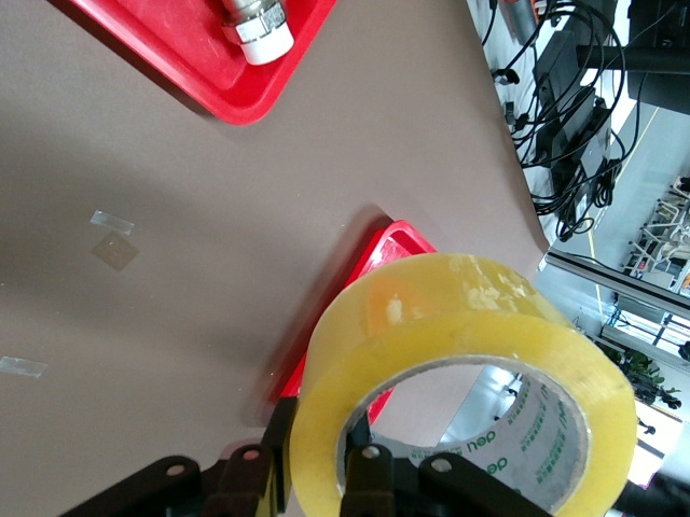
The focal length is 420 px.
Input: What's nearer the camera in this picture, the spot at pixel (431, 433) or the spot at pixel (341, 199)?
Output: spot at pixel (341, 199)
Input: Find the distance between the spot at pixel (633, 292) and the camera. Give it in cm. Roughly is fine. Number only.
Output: 109
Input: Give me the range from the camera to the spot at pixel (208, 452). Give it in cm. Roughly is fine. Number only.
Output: 52
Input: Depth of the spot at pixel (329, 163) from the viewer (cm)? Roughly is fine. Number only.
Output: 47
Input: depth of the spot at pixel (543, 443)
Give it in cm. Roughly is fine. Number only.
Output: 16
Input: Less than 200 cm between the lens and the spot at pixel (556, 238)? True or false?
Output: True
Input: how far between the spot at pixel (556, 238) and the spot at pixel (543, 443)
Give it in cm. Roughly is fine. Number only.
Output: 126
